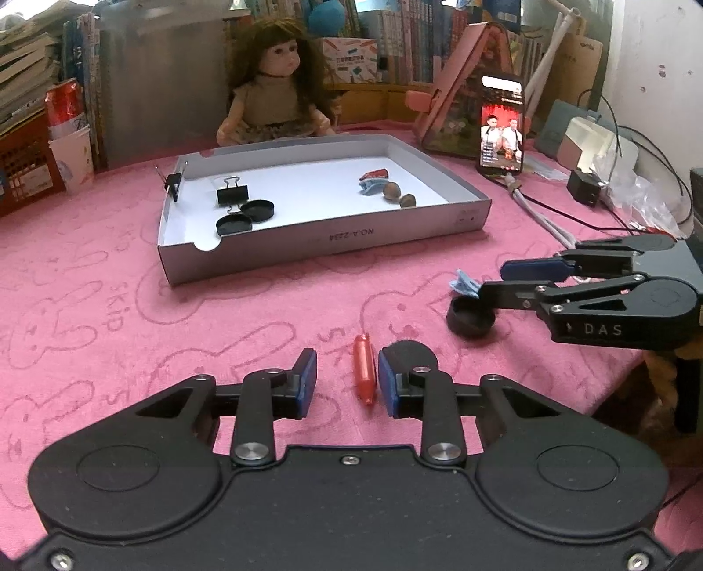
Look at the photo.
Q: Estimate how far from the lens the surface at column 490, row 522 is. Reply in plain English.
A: Its depth is about 1.5 inches.
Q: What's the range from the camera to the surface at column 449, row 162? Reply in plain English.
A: Approximately 19.3 inches.
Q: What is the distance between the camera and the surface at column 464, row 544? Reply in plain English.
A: 1.4 inches from the camera.
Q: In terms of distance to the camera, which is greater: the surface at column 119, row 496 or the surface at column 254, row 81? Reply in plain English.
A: The surface at column 254, row 81, by depth.
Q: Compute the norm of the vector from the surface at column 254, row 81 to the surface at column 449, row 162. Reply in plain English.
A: The distance is about 13.4 inches.
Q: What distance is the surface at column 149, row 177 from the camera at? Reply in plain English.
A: About 15.7 inches.
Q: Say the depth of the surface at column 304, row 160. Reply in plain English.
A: Around 17.2 inches.
